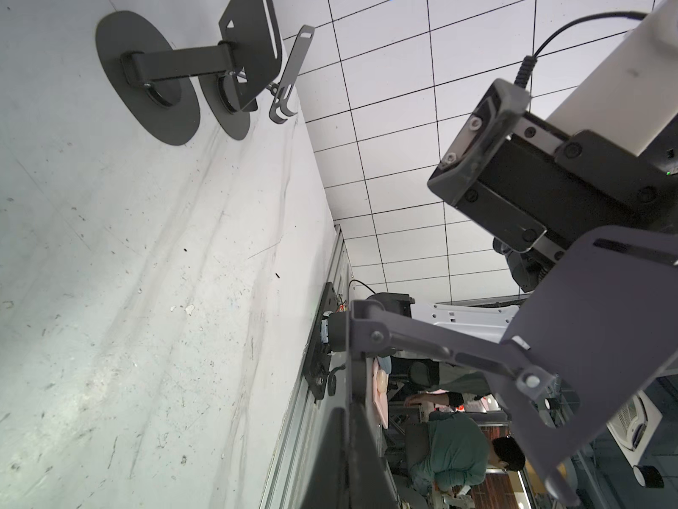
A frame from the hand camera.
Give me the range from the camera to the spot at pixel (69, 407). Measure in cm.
13.8
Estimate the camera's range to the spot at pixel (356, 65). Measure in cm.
55.0
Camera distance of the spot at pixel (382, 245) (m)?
0.731
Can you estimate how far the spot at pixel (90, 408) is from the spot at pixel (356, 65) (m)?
0.601
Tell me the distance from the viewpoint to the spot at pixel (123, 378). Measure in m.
0.165
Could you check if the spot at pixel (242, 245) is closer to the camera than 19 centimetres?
no
